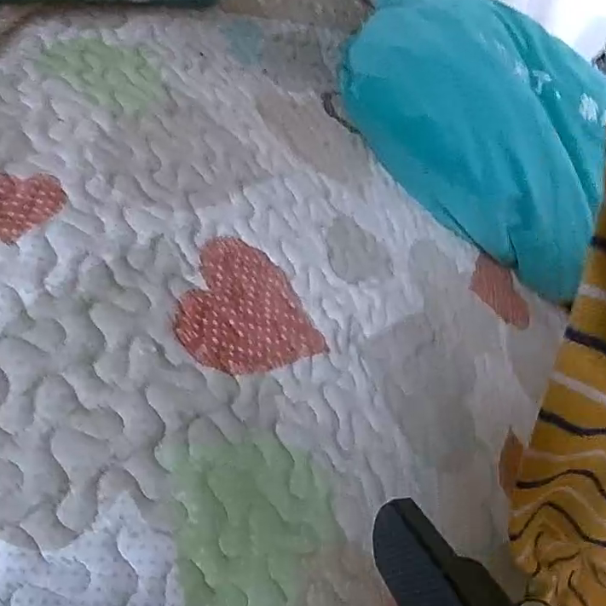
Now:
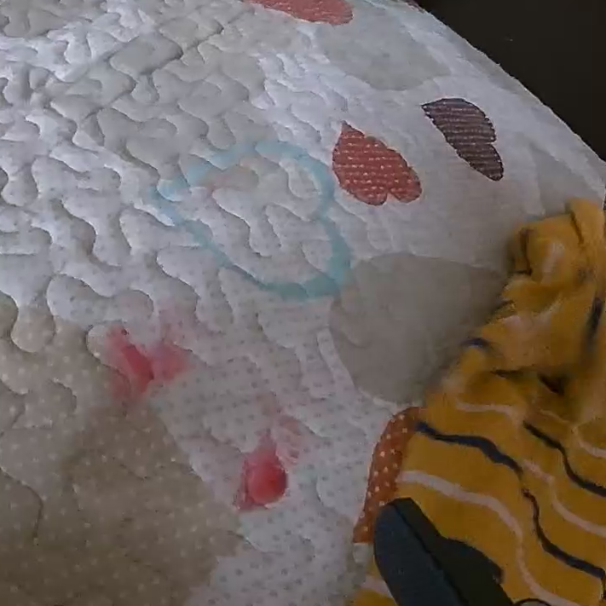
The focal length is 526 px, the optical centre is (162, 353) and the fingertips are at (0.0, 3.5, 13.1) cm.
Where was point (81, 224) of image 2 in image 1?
[377, 480]
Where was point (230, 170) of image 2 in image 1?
[450, 456]
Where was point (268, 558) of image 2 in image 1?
out of view
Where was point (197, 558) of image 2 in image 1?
out of view
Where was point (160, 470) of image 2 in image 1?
out of view
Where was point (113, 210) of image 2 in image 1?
[393, 474]
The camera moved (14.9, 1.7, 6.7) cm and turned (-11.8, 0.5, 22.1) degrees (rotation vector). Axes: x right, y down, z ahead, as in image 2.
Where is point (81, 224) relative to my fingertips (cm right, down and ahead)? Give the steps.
In image 1: (377, 480)
Lens distortion: too large to triangulate
Depth by eye ≈ 19.3 cm
Right of the camera ≈ -3.1 cm
Down from the camera ≈ -4.9 cm
Offset = (right, down, depth) - fingertips = (-3.1, -4.9, 19.3) - (0.0, 3.5, 13.1) = (-3.1, -8.4, 6.2) cm
Between the fingers? no
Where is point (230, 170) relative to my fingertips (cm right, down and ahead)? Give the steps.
In image 1: (450, 456)
Lens distortion: too large to triangulate
Depth by eye ≈ 22.8 cm
Right of the camera ≈ 3.1 cm
Down from the camera ≈ -8.4 cm
Offset = (right, down, depth) - fingertips = (3.1, -8.4, 22.8) - (0.0, 3.5, 13.1) = (3.1, -11.9, 9.7) cm
Between the fingers? no
